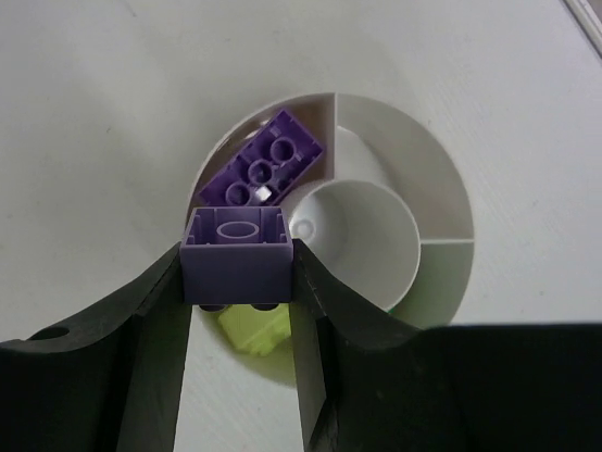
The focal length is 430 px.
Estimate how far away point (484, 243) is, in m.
0.32
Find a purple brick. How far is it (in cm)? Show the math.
Position in the image: (236, 250)
Edge pixels: (180, 257), (292, 254)
Apparent size = √((292 − 180)² + (257 − 254)²) = 112 px
Real size ≈ 3.2 cm
Distance from the camera = focal length × real size ÷ apparent size = 430 × 3.2 ÷ 112 = 12.3 cm
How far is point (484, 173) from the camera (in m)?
0.32
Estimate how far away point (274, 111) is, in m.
0.21
